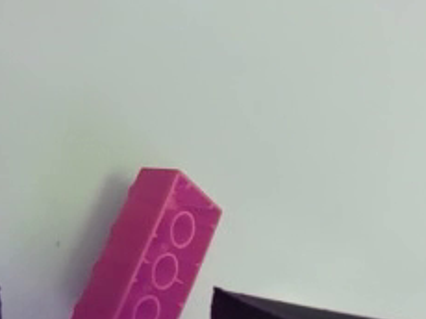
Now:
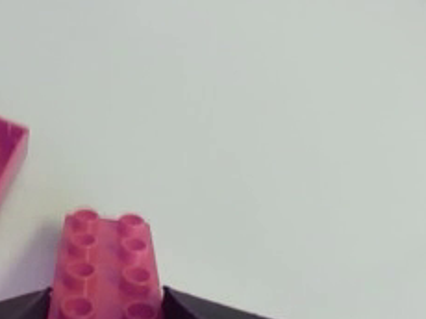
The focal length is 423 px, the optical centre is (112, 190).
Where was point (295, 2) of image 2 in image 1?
out of view
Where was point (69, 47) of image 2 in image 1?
[207, 63]
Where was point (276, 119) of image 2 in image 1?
[405, 160]
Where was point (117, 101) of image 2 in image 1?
[256, 133]
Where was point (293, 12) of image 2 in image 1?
out of view
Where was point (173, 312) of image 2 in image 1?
on the gripper
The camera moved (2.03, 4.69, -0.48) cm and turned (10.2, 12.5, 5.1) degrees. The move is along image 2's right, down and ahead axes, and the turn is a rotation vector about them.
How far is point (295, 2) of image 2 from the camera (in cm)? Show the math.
Match in image 1: out of view, so can't triangulate
Estimated depth ~ 28.1 cm
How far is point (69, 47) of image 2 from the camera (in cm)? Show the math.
Match in image 1: (207, 63)
Lens distortion: too large to triangulate
Estimated depth ~ 20.8 cm
